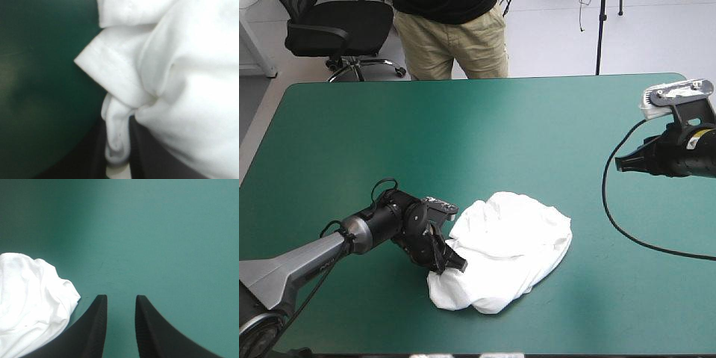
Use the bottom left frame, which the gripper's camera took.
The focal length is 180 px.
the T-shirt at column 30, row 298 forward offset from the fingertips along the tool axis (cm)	23
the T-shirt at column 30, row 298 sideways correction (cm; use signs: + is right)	-19
